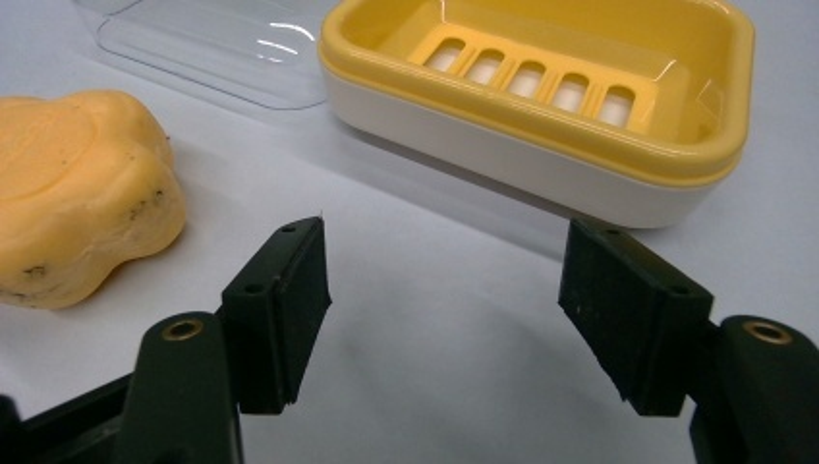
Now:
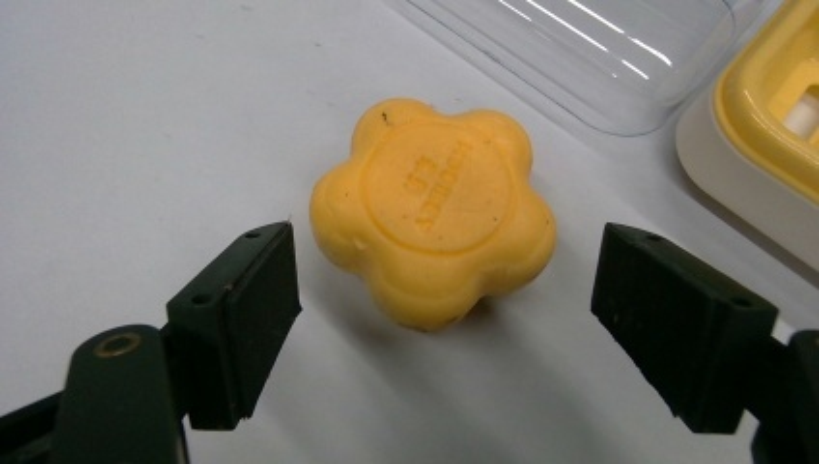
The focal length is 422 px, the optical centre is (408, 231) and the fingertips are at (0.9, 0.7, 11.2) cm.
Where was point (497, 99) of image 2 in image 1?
[186, 107]
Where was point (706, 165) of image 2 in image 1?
[342, 103]
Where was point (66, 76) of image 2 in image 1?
out of view
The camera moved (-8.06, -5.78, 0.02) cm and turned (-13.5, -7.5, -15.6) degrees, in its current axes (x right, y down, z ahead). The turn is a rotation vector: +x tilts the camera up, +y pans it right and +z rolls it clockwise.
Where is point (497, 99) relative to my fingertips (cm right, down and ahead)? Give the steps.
Same point in image 1: (186, 107)
Lens distortion: small
With the camera's turn undone = (186, 107) rotated by (13.5, 7.5, 15.6) degrees = (287, -54)
Shift in x = 287 - 497 = -210 px
Pixels from centre = 287 - 408 = -121 px
Depth = (focal length · move right - pixels from centre · move ahead) / shift = (422 · (-8.06) - (-121) · 0.02) / (-210) = (-3401.32 - (-2.42)) / (-210) = -3398.9 / (-210) = 16.2 cm
Right of the camera = (x - centre x) · depth / focal length = (497 - 408) · 16.2 / 422 = 3.4 cm
Down from the camera = (y - centre y) · depth / focal length = (99 - 231) · 16.2 / 422 = -5.1 cm
Offset = (right, down, depth) - fingertips = (3.4, -5.1, 16.2) - (0.9, 0.7, 11.2) = (2.5, -5.8, 5.0) cm
Would closing now pinch that exact spot? no
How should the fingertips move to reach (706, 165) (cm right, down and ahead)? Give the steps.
Same point in image 1: (342, 103)
Lens distortion: small
With the camera's turn undone = (342, 103) rotated by (13.5, 7.5, 15.6) degrees = (448, -21)
Shift in x = 448 - 706 = -258 px
Pixels from centre = 448 - 408 = 40 px
Depth = (focal length · move right - pixels from centre · move ahead) / shift = (422 · (-8.06) - 40 · 0.02) / (-258) = (-3401.32 - 0.8) / (-258) = -3402.12 / (-258) = 13.2 cm
Right of the camera = (x - centre x) · depth / focal length = (706 - 408) · 13.2 / 422 = 9.3 cm
Down from the camera = (y - centre y) · depth / focal length = (165 - 231) · 13.2 / 422 = -2.1 cm
Offset = (right, down, depth) - fingertips = (9.3, -2.1, 13.2) - (0.9, 0.7, 11.2) = (8.4, -2.8, 2.0) cm
Would closing now pinch that exact spot? no
